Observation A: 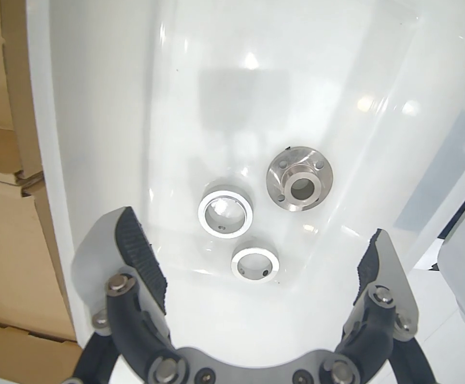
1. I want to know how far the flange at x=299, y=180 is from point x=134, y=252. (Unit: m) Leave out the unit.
0.131
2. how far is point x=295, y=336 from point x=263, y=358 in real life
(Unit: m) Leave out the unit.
0.076
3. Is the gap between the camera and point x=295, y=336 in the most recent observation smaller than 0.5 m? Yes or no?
yes
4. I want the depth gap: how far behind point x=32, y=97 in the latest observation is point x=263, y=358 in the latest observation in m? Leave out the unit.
0.178
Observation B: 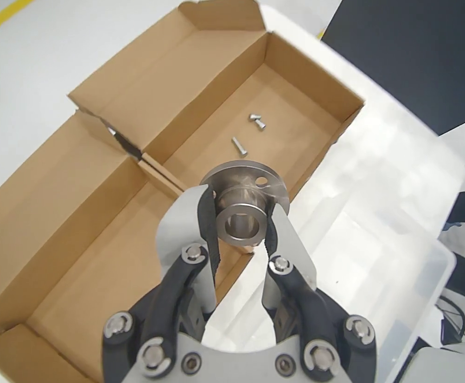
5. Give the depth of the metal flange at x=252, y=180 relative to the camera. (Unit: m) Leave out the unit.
0.126
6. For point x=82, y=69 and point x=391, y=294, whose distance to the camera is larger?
point x=82, y=69
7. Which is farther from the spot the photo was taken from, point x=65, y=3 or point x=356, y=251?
point x=65, y=3
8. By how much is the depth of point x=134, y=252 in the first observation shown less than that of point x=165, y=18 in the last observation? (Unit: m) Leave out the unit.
0.407
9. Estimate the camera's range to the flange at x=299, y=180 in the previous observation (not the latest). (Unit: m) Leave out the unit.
0.182
